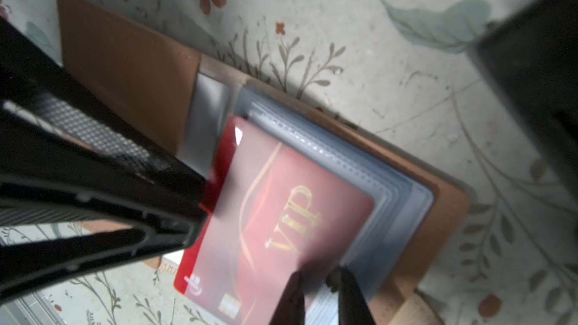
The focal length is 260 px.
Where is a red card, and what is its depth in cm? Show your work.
Pixel: (288, 217)
Edge pixels: (203, 201), (324, 277)
Span in the image = √((324 − 203)² + (277 − 201)²) = 143 px
Actual span ≈ 5.3 cm
Depth = focal length × actual span ÷ span in the image = 260 × 5.3 ÷ 143 = 9.6 cm
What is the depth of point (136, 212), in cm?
7.7
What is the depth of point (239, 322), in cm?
10.8
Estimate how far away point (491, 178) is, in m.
0.078
